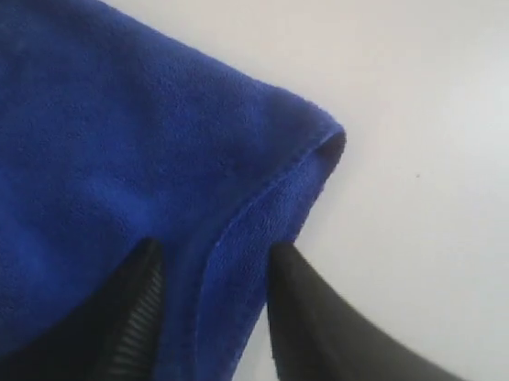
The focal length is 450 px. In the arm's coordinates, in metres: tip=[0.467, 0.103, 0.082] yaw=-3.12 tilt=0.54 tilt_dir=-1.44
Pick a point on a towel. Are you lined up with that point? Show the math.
Towel: pixel (83, 135)
Going straight down, the gripper lands at: (218, 265)
Gap right in the image ≈ -0.058 m
Gap up in the image ≈ 0.051 m
Image right, in the arm's axes = (cos(yaw), sin(yaw)) = (cos(-3.12), sin(-3.12)) = (-1.000, -0.022)
Image up, in the arm's axes = (-sin(yaw), cos(yaw)) = (0.022, -1.000)
Move = gap right × image right + gap up × image up = -0.058 × (-1.000, -0.022) + 0.051 × (0.022, -1.000) = (0.059, -0.050) m
New position = tip + move = (0.467, 0.103) + (0.059, -0.050) = (0.526, 0.053) m
Distance to move = √(0.059² + (-0.050)²) = 0.077 m
Lined up (within 0.02 m)? 0.077 ≥ 0.02, so no
